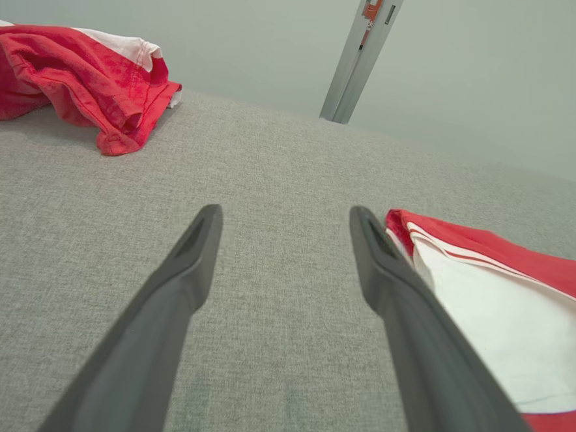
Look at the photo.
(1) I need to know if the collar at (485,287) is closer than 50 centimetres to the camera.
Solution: Yes
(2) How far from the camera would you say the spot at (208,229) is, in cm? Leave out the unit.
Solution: 9.0
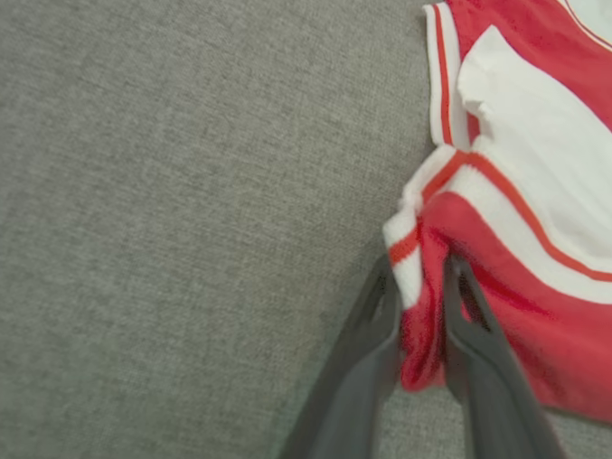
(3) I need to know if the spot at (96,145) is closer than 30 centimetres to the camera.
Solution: Yes
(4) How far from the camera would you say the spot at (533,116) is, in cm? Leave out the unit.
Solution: 17.1
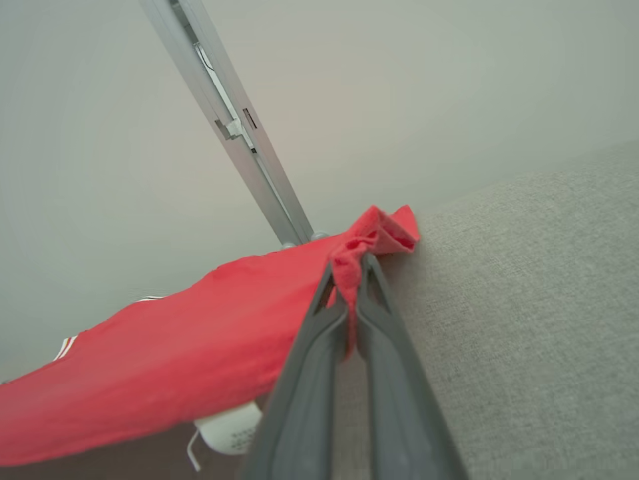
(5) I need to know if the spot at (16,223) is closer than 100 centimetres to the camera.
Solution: Yes
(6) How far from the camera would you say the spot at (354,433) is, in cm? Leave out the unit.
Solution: 16.9
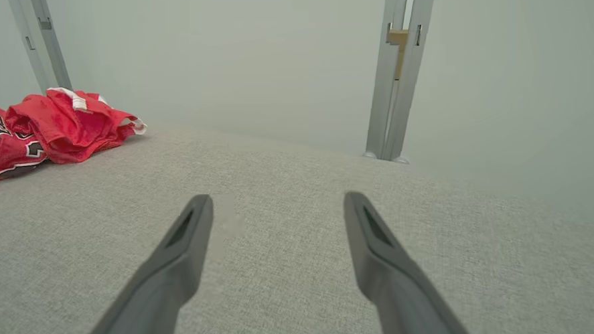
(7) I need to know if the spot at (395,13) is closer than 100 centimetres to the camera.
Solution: Yes
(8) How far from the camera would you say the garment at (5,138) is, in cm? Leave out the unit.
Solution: 35.2
